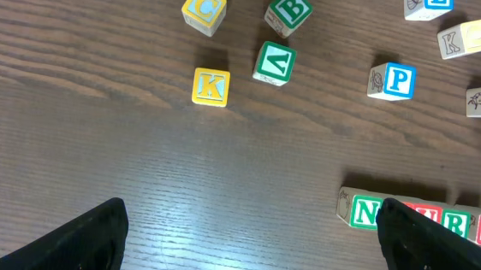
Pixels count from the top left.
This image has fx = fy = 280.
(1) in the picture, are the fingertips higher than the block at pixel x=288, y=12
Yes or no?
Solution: No.
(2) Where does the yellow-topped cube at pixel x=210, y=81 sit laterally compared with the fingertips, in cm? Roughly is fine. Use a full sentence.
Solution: The lateral shift required before the jaws line up with the yellow-topped cube at pixel x=210, y=81 is 3 centimetres to the left.
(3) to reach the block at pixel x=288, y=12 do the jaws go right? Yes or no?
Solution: Yes
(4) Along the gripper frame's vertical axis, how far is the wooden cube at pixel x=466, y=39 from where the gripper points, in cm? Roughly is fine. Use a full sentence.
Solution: For the arm to point straight at the wooden cube at pixel x=466, y=39, its up/down shift in the gripper's own frame is 2 centimetres up.
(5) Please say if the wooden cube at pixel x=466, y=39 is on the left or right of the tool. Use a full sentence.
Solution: The lateral correction needed for the wooden cube at pixel x=466, y=39 is to the right.
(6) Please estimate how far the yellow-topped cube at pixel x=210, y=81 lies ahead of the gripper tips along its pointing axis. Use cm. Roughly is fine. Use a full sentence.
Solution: In the gripper's forward direction, the gap from the tips to the yellow-topped cube at pixel x=210, y=81 measures 16 centimetres.
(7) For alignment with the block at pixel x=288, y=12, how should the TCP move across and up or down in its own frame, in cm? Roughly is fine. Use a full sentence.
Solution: The in-plane displacement from the gripper axis to the block at pixel x=288, y=12 amounts to 4 centimetres to the right and 5 centimetres up.
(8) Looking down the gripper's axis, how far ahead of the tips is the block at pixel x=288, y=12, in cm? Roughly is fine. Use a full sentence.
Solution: To be level with the block at pixel x=288, y=12, the gripper must still advance 19 centimetres.
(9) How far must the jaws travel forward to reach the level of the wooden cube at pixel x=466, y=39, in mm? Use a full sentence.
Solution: The axial distance from the jaws to the wooden cube at pixel x=466, y=39 is 203 millimetres.
